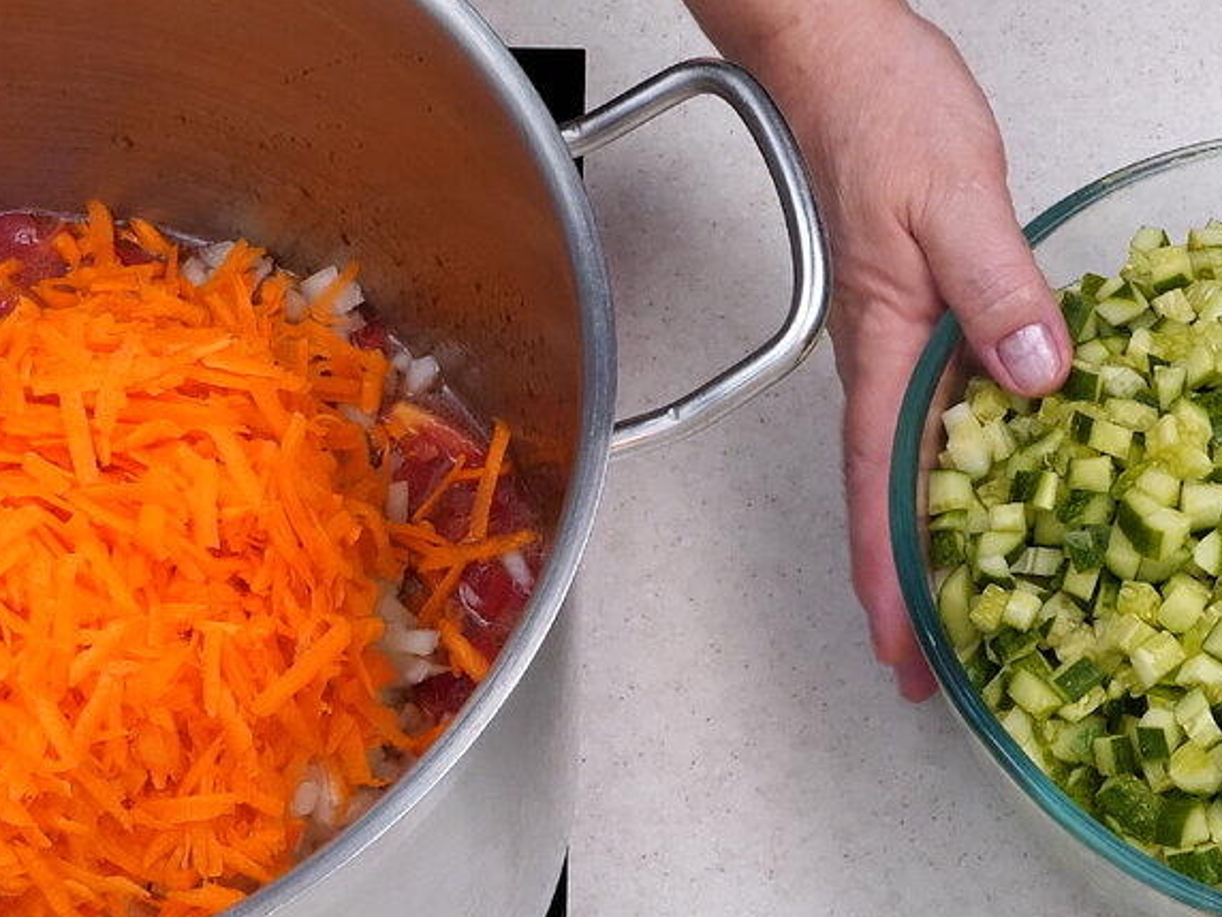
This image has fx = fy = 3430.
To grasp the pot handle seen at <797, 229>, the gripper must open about 73 millimetres.
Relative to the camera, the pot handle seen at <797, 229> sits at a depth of 728 millimetres.
